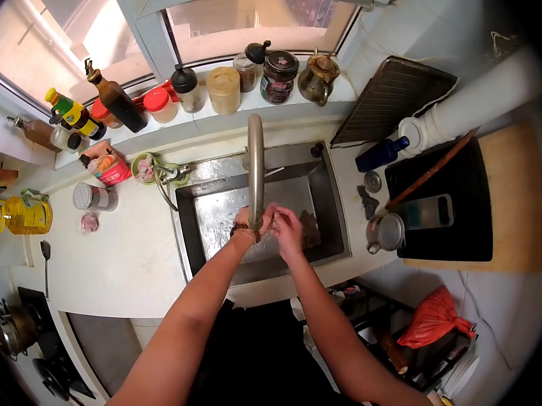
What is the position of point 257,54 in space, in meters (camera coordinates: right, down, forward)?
(-0.027, -0.358, 0.409)

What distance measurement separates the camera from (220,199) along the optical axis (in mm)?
891

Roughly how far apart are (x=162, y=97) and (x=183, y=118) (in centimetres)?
10.9

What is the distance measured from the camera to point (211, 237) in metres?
0.873

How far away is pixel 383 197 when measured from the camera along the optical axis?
0.749 m

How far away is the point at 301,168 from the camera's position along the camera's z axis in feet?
2.959

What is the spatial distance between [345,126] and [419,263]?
0.732m

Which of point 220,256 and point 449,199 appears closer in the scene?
point 220,256

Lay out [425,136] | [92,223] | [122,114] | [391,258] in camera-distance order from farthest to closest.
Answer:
1. [391,258]
2. [92,223]
3. [425,136]
4. [122,114]

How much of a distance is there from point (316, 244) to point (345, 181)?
33.3cm

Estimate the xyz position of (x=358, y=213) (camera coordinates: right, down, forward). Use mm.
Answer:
(329, 42, 730)

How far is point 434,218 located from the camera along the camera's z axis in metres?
0.549

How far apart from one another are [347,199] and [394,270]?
59.0 centimetres

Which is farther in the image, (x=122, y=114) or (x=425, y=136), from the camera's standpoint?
(x=425, y=136)

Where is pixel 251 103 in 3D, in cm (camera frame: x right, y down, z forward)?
(-5.2, -28.2, 54.3)

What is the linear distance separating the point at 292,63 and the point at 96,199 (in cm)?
69.2

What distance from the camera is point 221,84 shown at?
420mm

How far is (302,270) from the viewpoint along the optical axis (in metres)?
0.466

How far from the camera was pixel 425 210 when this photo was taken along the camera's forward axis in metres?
0.578

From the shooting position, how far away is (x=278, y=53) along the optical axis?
0.419 m

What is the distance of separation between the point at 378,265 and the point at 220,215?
0.714m

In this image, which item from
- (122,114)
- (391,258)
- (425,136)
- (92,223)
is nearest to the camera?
(122,114)

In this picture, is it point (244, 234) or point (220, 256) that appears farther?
point (244, 234)
